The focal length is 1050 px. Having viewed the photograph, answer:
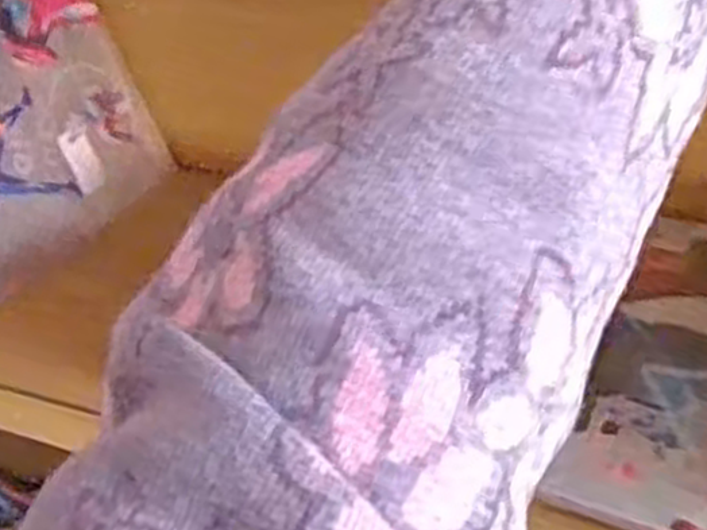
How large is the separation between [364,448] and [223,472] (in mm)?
26

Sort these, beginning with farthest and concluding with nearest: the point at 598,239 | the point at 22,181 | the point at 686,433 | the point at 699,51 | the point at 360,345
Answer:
the point at 22,181 > the point at 686,433 > the point at 699,51 > the point at 598,239 > the point at 360,345

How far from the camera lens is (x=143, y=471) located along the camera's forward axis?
18.7 centimetres

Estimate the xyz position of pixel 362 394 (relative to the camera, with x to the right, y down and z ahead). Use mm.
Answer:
(1, 23, 190)

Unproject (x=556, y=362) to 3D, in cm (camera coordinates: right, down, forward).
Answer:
(3.8, 1.8, 21.0)

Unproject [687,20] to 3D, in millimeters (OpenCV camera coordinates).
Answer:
(68, -51, 229)

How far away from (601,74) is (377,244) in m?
0.055

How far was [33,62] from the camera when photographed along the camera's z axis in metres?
0.733

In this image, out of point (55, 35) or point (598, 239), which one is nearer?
point (598, 239)

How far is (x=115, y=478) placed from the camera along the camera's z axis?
0.188 metres

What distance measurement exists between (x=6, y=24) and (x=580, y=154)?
613 mm

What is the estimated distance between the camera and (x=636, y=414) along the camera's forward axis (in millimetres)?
567

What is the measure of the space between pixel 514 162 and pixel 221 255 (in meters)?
0.060

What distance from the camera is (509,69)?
0.204 meters

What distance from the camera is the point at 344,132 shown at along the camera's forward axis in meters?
0.207

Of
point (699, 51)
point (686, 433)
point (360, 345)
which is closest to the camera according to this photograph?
point (360, 345)

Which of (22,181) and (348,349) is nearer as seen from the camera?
(348,349)

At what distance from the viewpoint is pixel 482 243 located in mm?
200

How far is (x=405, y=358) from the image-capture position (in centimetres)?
19.1

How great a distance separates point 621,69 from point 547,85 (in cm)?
1.9

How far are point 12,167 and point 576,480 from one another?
41.8 centimetres

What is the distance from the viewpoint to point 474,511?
19.7cm

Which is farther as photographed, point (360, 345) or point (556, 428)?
point (556, 428)
